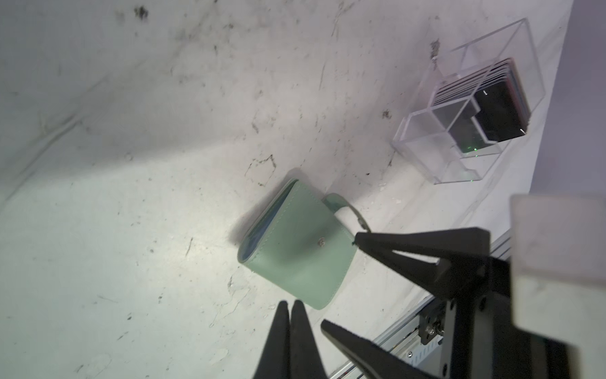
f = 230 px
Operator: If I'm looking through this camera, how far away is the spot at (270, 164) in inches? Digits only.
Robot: 6.9
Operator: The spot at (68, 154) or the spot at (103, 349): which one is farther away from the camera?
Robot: spot at (103, 349)
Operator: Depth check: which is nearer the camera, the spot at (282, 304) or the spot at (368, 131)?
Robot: spot at (282, 304)
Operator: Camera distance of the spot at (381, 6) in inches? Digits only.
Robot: 7.5
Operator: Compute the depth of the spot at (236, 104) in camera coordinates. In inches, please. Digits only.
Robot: 6.0
